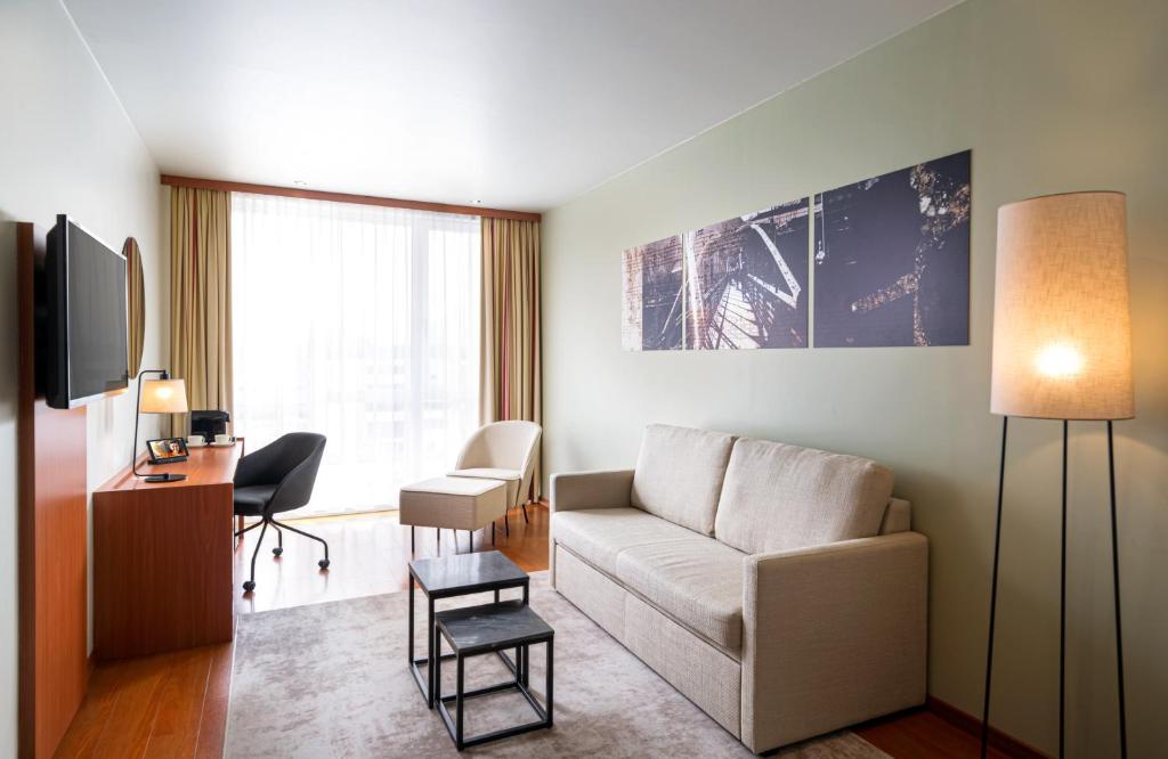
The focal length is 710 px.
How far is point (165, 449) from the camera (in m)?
4.113
